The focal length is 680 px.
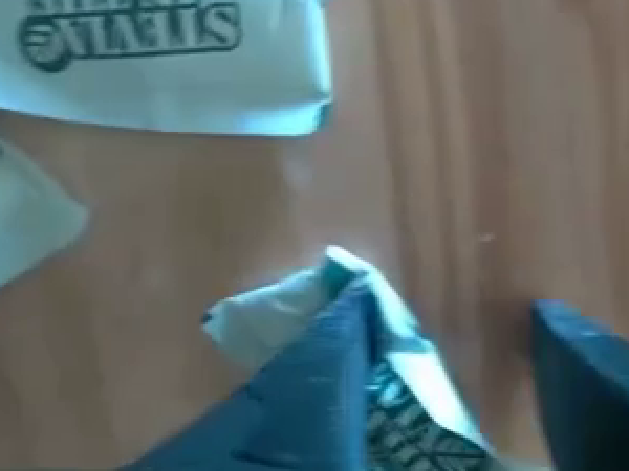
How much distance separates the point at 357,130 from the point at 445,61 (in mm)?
15

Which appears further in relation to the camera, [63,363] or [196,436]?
[63,363]

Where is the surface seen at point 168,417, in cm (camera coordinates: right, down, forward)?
(-2.2, 2.7, 10.6)

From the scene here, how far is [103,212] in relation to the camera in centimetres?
9.8

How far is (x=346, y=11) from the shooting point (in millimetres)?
86

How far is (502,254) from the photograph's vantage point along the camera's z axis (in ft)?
0.305

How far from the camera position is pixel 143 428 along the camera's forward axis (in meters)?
0.107

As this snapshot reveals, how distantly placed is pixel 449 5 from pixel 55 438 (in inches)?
3.40

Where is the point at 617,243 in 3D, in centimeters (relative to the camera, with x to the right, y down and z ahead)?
(4.2, 0.1, 9.1)

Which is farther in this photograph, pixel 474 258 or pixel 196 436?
pixel 474 258

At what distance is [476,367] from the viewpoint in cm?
9.8

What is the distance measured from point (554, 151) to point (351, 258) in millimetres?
31

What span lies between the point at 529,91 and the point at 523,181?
0.012m

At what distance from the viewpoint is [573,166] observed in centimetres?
8.8

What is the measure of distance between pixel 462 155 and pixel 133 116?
4.4 cm

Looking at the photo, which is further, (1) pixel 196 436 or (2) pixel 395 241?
(2) pixel 395 241

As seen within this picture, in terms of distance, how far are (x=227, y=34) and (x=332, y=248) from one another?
0.032 m

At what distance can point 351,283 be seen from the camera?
9.6 cm

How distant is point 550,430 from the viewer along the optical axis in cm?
9.3

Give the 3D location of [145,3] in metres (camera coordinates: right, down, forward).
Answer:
(-0.021, -0.029, 0.087)

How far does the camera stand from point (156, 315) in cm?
10.2
